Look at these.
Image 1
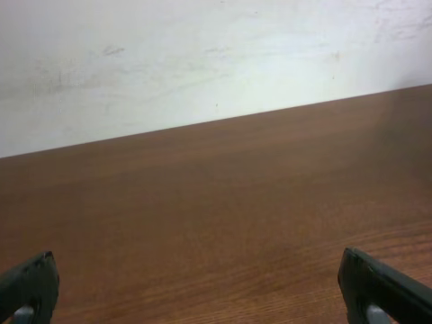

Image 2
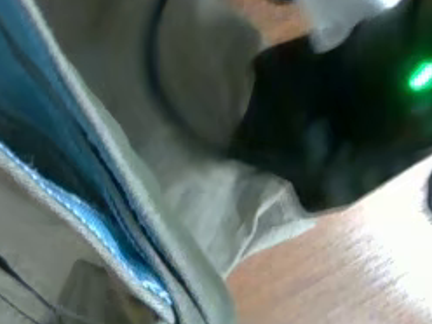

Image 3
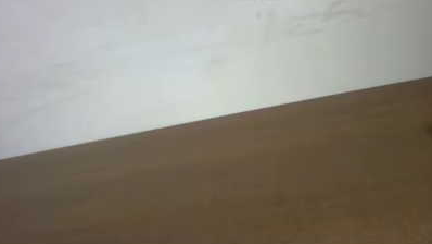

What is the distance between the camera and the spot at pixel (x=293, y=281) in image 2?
33.0 centimeters
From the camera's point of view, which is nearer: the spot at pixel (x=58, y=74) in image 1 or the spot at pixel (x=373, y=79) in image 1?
The spot at pixel (x=58, y=74) in image 1
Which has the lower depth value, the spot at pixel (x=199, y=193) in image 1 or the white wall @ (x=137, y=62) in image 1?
The spot at pixel (x=199, y=193) in image 1
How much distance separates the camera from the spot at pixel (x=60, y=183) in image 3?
57.4 centimeters
